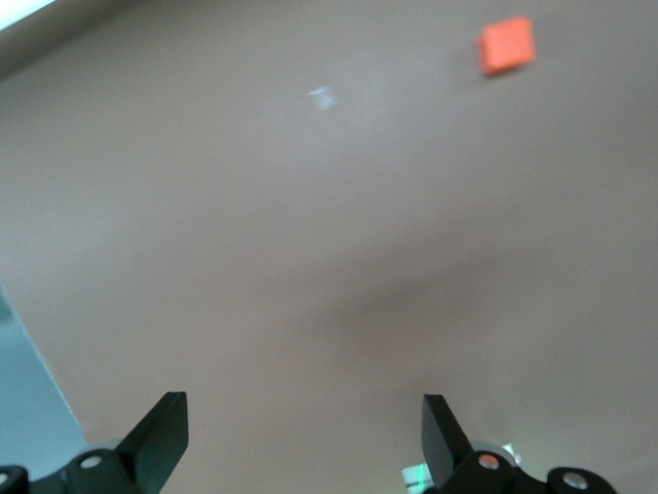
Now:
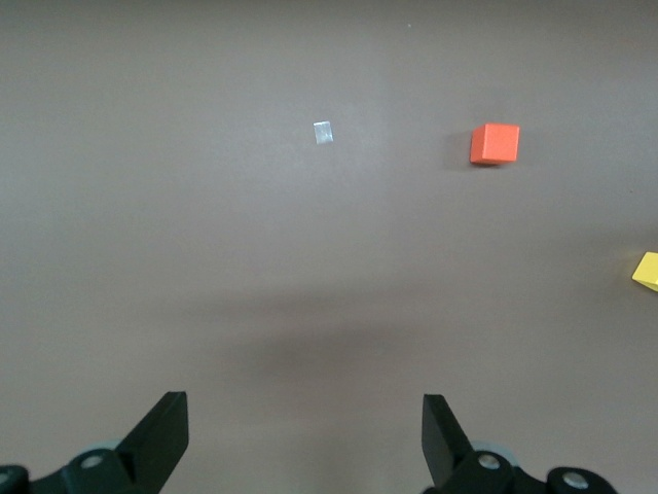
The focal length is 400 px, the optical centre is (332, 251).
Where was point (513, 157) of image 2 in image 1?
[532, 54]
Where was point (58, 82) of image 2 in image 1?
[92, 136]
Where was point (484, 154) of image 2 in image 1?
[497, 62]
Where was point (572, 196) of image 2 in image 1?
[618, 71]
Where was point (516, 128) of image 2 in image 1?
[523, 22]
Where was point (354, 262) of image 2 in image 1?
[391, 215]
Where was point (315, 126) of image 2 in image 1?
[313, 95]
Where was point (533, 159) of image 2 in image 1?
[557, 46]
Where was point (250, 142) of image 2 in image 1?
[260, 132]
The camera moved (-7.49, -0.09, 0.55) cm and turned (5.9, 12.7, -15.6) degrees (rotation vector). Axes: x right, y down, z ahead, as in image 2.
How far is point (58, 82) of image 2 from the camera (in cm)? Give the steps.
Match in image 1: (92, 136)
Lens distortion: small
Corrected for the turn = (92, 136) rotated by (-5.9, -12.7, 15.6) degrees = (7, 84)
Parallax in x = 7 - 58 = -51 px
Pixels from centre = 7 - 332 = -325 px
Depth = (focal length * move right - pixels from centre * move ahead) / parallax = (400 * (-7.49) - (-325) * 0.55) / (-51) = (-2996 - (-178.75)) / (-51) = -2817.25 / (-51) = 55.2 cm
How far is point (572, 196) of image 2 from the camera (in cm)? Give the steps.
Match in image 1: (618, 71)
Lens distortion: small
Corrected for the turn = (618, 71) rotated by (-5.9, -12.7, 15.6) degrees = (521, 196)
Parallax in x = 521 - 572 = -51 px
Pixels from centre = 521 - 332 = 189 px
Depth = (focal length * move right - pixels from centre * move ahead) / parallax = (400 * (-7.49) - 189 * 0.55) / (-51) = (-2996 - 103.95) / (-51) = -3099.95 / (-51) = 60.8 cm
